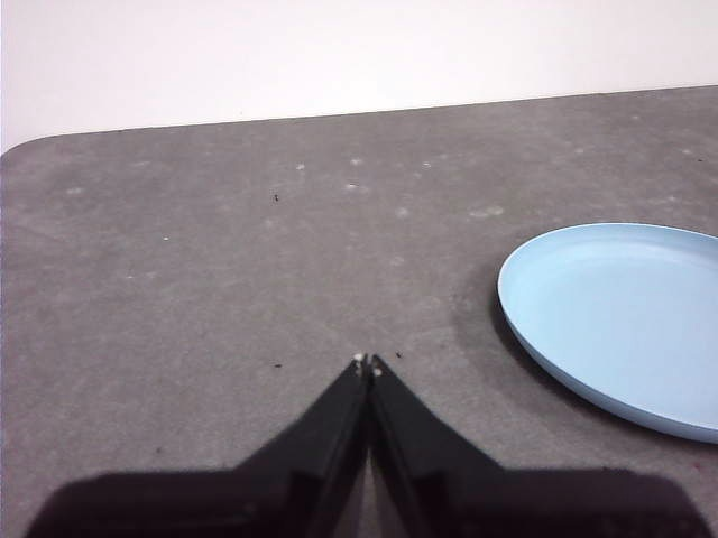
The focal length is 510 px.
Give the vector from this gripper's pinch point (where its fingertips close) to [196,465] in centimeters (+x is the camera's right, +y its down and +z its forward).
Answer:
(-8.3, 6.8, 11.5)

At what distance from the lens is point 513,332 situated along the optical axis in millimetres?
297

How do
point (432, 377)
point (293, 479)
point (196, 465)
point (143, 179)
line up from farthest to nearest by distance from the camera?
point (143, 179), point (432, 377), point (196, 465), point (293, 479)

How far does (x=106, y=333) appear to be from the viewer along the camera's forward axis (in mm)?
335

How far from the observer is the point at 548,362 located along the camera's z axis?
26.9 centimetres

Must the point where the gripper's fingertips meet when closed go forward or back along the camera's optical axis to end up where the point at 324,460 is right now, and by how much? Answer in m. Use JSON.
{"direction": "back", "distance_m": 0.051}

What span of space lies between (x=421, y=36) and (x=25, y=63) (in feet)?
1.696

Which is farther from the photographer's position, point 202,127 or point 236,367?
point 202,127

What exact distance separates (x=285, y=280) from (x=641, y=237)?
0.874 ft

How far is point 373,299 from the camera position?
0.359 metres

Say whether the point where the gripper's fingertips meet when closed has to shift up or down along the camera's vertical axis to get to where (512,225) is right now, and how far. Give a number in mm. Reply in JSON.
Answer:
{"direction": "up", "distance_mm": 66}

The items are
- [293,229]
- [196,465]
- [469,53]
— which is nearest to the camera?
[196,465]

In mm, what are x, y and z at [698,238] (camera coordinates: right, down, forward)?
(238, -23, 368)

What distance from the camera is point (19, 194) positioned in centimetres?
53.2

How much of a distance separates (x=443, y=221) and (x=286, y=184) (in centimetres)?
17.9

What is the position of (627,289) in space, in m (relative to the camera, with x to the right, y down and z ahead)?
(0.178, 0.014, 0.350)

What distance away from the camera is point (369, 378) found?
0.115 metres

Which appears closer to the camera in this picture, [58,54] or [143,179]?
[143,179]

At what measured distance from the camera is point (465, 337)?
322 millimetres

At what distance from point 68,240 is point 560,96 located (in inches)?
27.37

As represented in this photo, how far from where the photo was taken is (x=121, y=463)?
25.0 cm

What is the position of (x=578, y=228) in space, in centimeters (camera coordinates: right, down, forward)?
(15.6, -3.1, 37.8)

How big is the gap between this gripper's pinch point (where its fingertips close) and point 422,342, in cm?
19.1

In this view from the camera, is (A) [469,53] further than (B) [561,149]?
Yes

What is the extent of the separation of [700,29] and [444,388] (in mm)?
797

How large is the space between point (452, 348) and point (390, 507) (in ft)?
0.739

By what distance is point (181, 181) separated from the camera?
55.1cm
